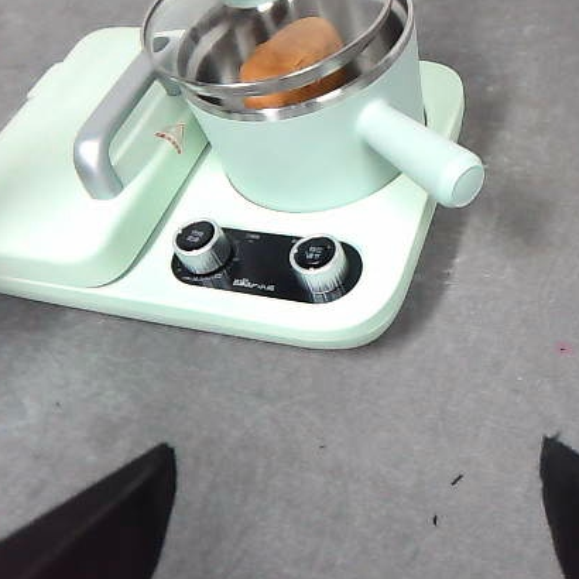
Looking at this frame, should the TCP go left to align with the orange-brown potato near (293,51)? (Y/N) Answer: Y
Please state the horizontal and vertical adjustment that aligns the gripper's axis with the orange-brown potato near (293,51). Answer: left 4.0 centimeters; up 7.8 centimeters
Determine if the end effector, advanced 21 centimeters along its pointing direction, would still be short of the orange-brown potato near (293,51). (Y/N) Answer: Y
